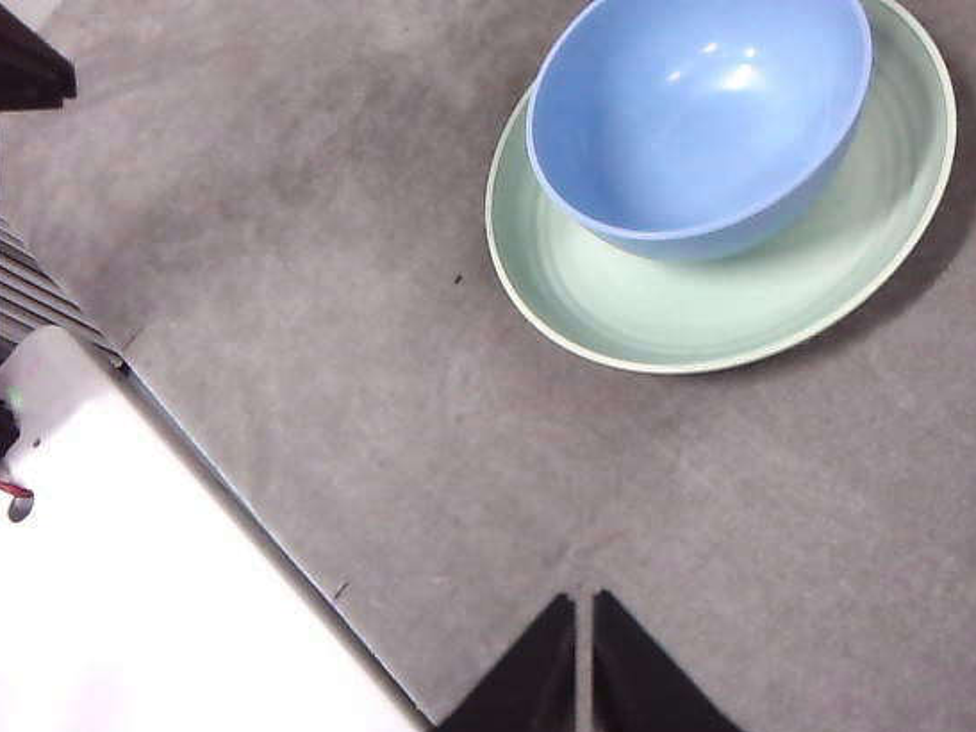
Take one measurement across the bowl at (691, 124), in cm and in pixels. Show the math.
Physical size ≈ 13.0 cm
Opposite edges: (527, 130), (853, 130)
Size in the image = 853 - 527 = 326 px
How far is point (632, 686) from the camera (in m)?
0.091
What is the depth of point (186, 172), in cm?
50.0
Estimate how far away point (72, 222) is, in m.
0.524
